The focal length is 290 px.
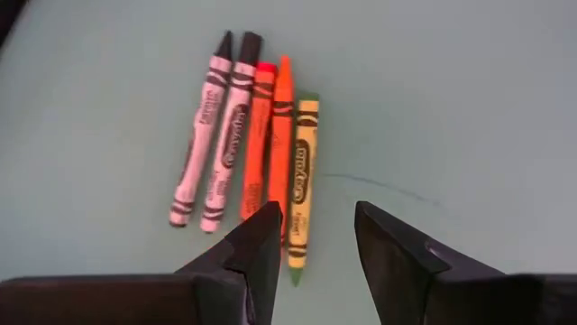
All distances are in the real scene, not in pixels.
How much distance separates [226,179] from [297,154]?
3.7 centimetres

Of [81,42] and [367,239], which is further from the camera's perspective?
[81,42]

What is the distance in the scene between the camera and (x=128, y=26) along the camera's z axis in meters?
0.13

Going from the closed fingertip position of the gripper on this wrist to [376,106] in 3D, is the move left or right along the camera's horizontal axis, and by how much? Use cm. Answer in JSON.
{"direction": "right", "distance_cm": 2.9}

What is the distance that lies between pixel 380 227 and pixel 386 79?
0.254 feet

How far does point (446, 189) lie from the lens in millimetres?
140

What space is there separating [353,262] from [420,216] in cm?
4.1

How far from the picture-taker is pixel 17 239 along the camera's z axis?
0.16 meters

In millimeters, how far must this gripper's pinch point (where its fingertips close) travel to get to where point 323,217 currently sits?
38

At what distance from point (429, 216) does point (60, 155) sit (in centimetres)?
18.9

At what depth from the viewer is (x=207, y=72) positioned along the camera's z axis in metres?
0.14

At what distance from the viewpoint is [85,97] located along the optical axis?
14.2 cm

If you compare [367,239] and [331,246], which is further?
[331,246]

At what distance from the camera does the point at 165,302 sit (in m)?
0.04

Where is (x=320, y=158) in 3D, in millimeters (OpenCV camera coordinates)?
(14, -3, 141)

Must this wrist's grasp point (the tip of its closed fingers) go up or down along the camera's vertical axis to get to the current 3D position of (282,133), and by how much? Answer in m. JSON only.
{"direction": "up", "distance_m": 0.034}

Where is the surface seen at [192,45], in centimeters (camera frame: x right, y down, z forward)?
(-4.6, -5.5, 13.4)

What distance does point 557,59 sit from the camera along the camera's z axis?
126 millimetres

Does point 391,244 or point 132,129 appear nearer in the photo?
point 391,244

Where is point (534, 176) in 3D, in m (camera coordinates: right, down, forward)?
(0.115, 0.005, 0.137)

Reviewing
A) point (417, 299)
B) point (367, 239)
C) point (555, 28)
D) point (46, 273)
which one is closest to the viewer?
point (417, 299)

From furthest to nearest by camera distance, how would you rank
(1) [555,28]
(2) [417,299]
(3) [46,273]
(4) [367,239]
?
(3) [46,273], (1) [555,28], (4) [367,239], (2) [417,299]

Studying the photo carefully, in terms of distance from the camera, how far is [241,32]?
0.13m

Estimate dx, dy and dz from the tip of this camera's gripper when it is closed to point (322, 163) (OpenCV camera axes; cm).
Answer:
(0.5, -2.0, 3.2)

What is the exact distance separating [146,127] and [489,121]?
16.3 centimetres

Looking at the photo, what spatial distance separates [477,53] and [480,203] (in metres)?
0.07

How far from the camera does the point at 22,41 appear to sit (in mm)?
138
